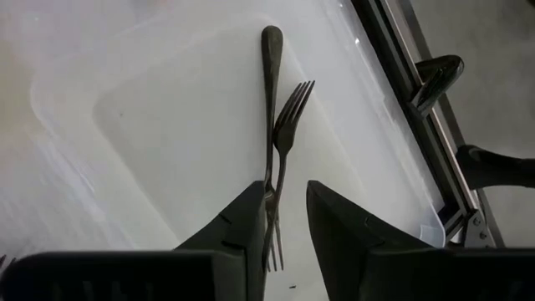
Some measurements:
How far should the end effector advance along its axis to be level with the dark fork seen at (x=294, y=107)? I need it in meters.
0.148 meters
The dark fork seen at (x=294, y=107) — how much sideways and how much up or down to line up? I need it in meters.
right by 0.014 meters and up by 0.006 meters
